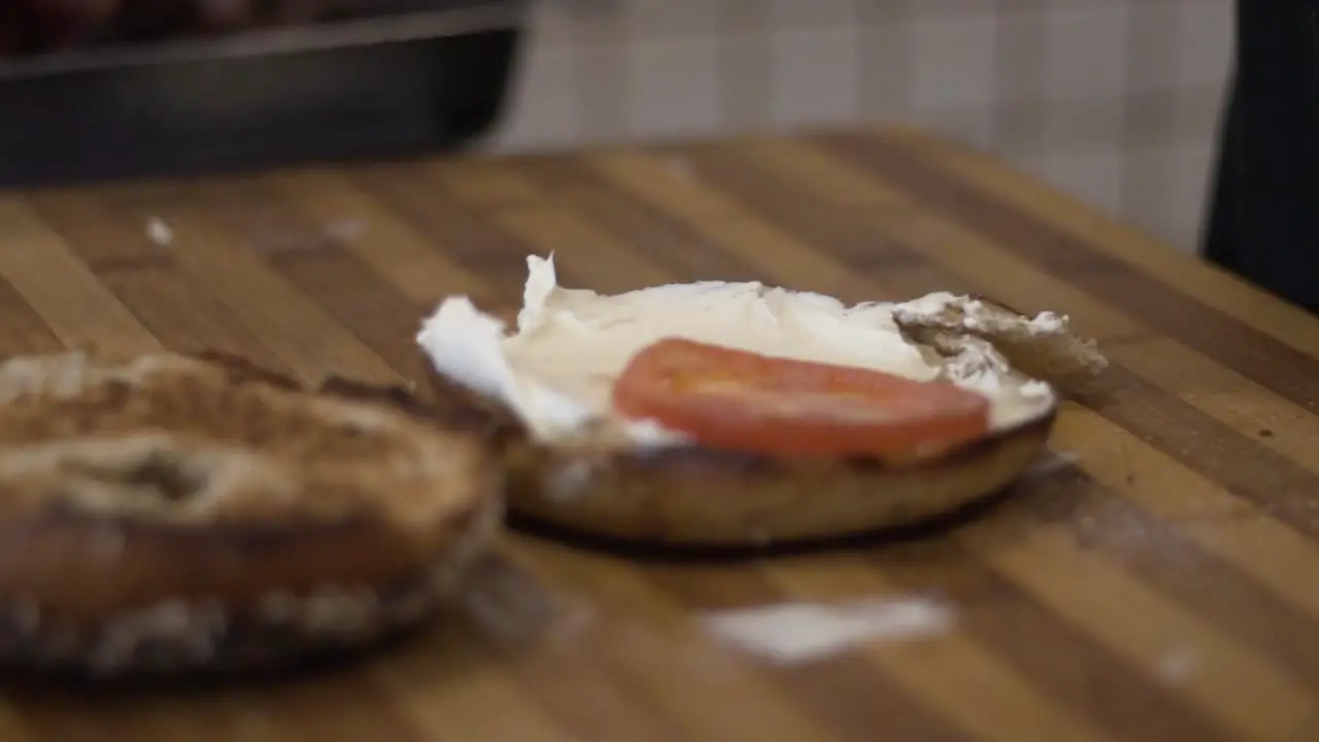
Question: What distance separates the bagel half with cream cheese located at (730, 484) from the camera? I need it in centimetres.
Answer: 51.4 centimetres

Question: Is the tomato slice less than 20 centimetres from the camera?
Answer: nope

Question: I need to know which of point (851, 517) and point (177, 216) is farther from the camera.
Answer: point (177, 216)

Question: How far from the camera would you say point (245, 606) is? I need it in centimetres.
Answer: 46.6 centimetres

Question: Tell me the distance between the camera and point (408, 581). I need it in centimetres.
Answer: 47.9 centimetres

Question: What's the spatial distance between the tomato slice located at (796, 404) and the bagel half with cream cheese located at (730, 484)? I need it in centimetres.
Answer: 2.1 centimetres

